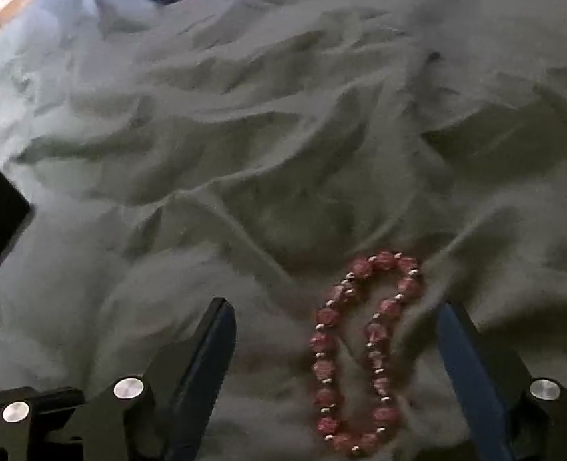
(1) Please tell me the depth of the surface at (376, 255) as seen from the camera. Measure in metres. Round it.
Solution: approximately 0.15 metres
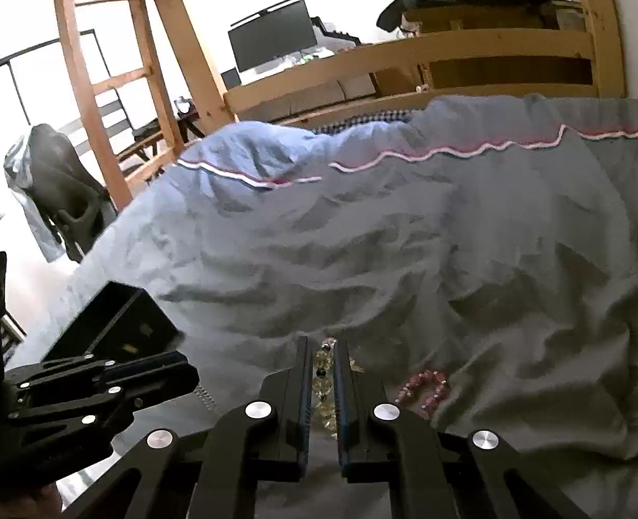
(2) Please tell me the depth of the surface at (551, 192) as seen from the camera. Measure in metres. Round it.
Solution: approximately 0.24 metres
